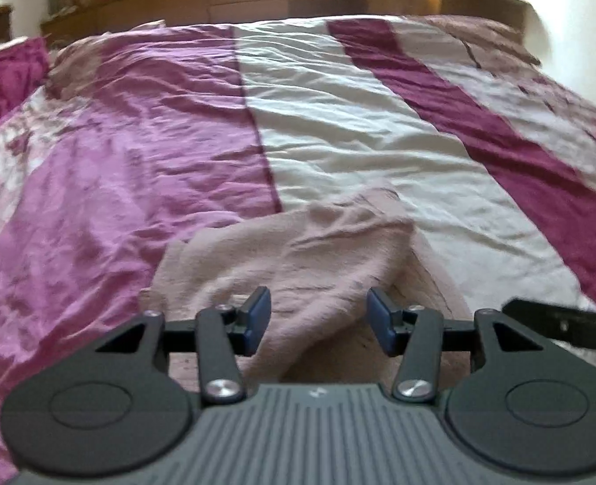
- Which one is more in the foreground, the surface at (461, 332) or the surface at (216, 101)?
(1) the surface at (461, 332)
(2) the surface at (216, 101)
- 1
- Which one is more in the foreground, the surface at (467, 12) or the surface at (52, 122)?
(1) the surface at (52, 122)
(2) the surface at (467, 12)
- 1
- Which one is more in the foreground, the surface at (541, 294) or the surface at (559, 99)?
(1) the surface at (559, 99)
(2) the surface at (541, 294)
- 2
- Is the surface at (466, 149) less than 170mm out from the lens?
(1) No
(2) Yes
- 1
